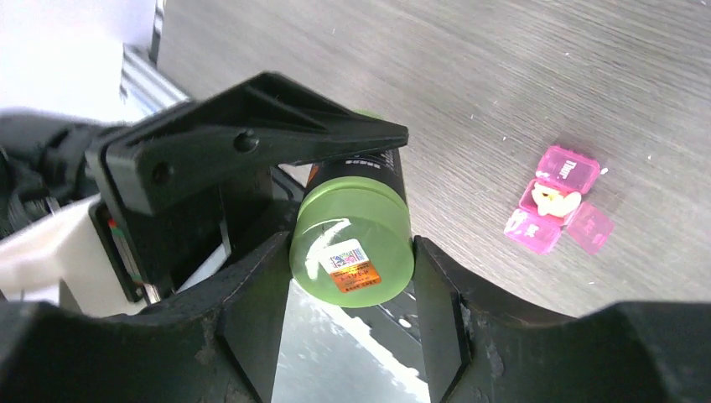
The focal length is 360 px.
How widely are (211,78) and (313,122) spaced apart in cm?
40.6

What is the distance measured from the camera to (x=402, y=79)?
35.5 centimetres

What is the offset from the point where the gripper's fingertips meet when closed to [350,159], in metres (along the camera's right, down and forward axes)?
(0.000, -0.037, 0.016)

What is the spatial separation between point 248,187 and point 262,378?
114mm

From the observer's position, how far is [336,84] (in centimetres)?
39.6

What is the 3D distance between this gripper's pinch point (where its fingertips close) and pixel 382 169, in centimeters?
3.6

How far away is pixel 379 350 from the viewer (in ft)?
1.48

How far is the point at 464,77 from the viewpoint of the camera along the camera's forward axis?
324 mm

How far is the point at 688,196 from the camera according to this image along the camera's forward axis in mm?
261

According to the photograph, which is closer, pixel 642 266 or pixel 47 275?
pixel 47 275

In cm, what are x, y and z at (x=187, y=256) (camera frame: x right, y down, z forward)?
(-7.5, 2.4, 16.0)

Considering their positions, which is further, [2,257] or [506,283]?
[506,283]

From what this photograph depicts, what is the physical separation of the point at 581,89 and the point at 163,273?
30.9 centimetres

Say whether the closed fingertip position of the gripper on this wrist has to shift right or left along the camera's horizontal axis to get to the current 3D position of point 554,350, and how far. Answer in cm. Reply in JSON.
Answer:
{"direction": "right", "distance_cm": 2.9}

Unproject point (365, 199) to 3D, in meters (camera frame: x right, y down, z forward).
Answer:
(0.003, -0.001, 0.137)

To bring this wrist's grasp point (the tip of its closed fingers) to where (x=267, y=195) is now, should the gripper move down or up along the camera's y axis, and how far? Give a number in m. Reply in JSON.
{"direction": "up", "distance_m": 0.021}

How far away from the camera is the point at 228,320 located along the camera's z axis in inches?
3.10

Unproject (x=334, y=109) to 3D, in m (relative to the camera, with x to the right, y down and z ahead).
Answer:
(-0.012, -0.046, 0.180)

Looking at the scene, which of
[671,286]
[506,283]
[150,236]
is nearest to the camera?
[150,236]

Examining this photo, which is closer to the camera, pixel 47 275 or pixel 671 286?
pixel 47 275

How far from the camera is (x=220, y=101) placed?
15.2cm

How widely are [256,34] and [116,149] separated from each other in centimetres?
38.3

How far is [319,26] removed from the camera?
1.282 ft

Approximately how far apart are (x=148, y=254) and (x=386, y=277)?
9.1cm

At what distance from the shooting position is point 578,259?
12.15 inches

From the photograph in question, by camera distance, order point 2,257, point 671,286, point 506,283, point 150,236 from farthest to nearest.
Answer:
point 506,283, point 671,286, point 150,236, point 2,257

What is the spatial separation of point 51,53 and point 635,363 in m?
0.72
